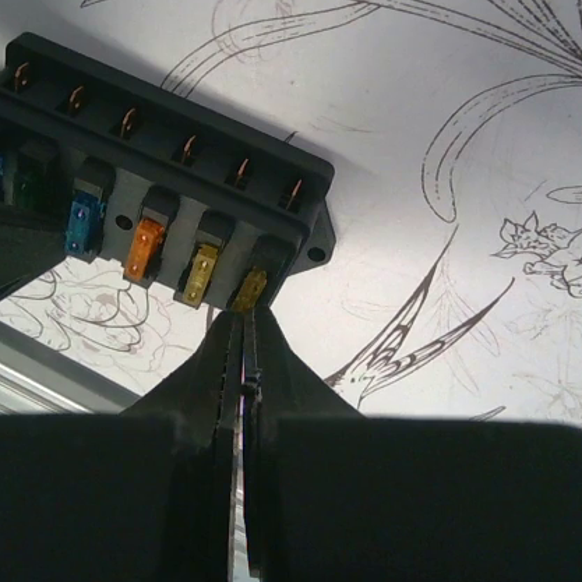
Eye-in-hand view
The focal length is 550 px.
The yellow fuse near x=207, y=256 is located 2 cm from the end effector's fingertips.
